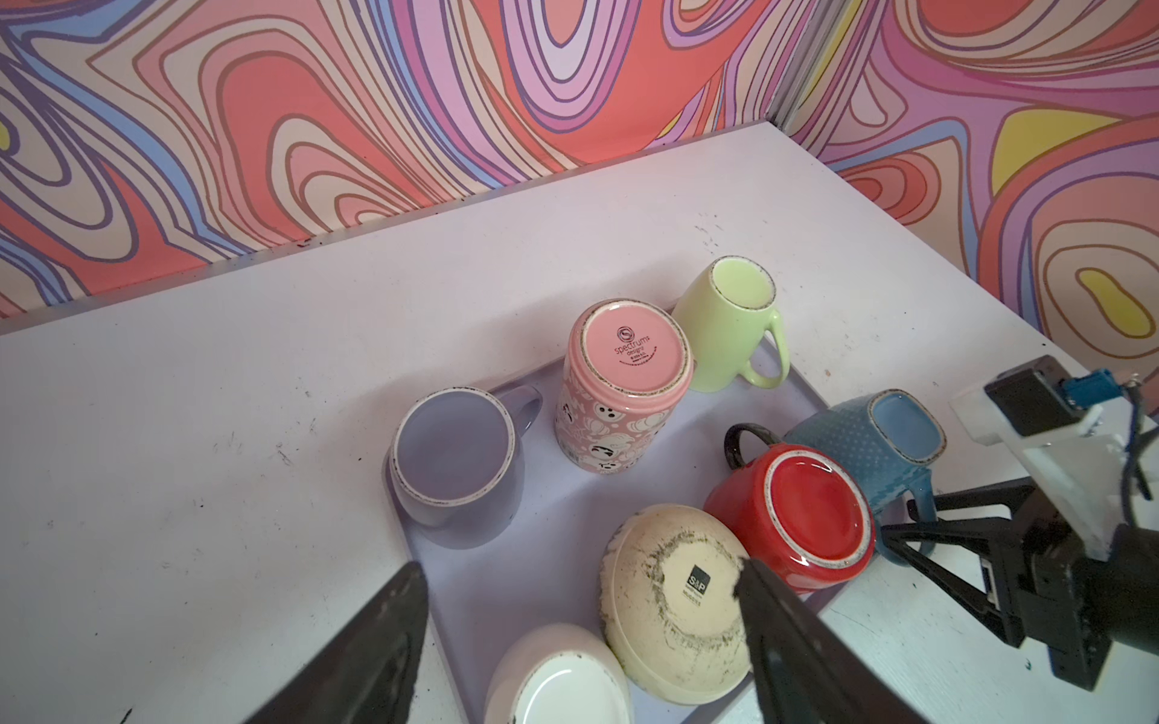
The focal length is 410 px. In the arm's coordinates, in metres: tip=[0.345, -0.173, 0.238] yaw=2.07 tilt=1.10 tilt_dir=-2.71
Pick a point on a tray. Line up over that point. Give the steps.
Tray: pixel (517, 584)
Going straight down, the gripper lands at: (543, 635)
Error right in the picture ≈ -0.016 m
Error up in the picture ≈ 0.034 m
Picture right, in the arm's axes = (cos(yaw), sin(yaw)) = (cos(2.07), sin(2.07)) = (-0.479, 0.878)
Picture up, in the arm's axes = (-sin(yaw), cos(yaw)) = (-0.878, -0.479)
Move = error right · picture right + error up · picture up = -0.016 · (-0.479, 0.878) + 0.034 · (-0.878, -0.479) = (-0.022, -0.030) m
Goal = tip + move = (0.345, -0.173) + (-0.022, -0.030) = (0.323, -0.203) m
Length of the move = √((-0.022)² + (-0.030)²) = 0.037 m
Lined up to begin with (within 0.02 m)? 0.037 ≥ 0.02, so no
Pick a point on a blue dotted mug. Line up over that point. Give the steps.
Blue dotted mug: pixel (879, 433)
Going straight down, the gripper lands at: (543, 635)
Error right in the picture ≈ 0.219 m
Error up in the picture ≈ 0.104 m
Picture right, in the arm's axes = (cos(yaw), sin(yaw)) = (cos(2.07), sin(2.07)) = (-0.479, 0.878)
Picture up, in the arm's axes = (-sin(yaw), cos(yaw)) = (-0.878, -0.479)
Move = error right · picture right + error up · picture up = 0.219 · (-0.479, 0.878) + 0.104 · (-0.878, -0.479) = (-0.196, 0.142) m
Goal = tip + move = (0.345, -0.173) + (-0.196, 0.142) = (0.149, -0.031) m
Length of the move = √((-0.196)² + 0.142²) = 0.242 m
Lined up to begin with (within 0.02 m)? 0.242 ≥ 0.02, so no
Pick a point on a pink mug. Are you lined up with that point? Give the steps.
Pink mug: pixel (629, 358)
Going straight down, the gripper lands at: (543, 635)
Error right in the picture ≈ 0.048 m
Error up in the picture ≈ 0.142 m
Picture right, in the arm's axes = (cos(yaw), sin(yaw)) = (cos(2.07), sin(2.07)) = (-0.479, 0.878)
Picture up, in the arm's axes = (-sin(yaw), cos(yaw)) = (-0.878, -0.479)
Move = error right · picture right + error up · picture up = 0.048 · (-0.479, 0.878) + 0.142 · (-0.878, -0.479) = (-0.148, -0.026) m
Goal = tip + move = (0.345, -0.173) + (-0.148, -0.026) = (0.197, -0.199) m
Length of the move = √((-0.148)² + (-0.026)²) = 0.150 m
Lined up (within 0.02 m)? 0.150 ≥ 0.02, so no
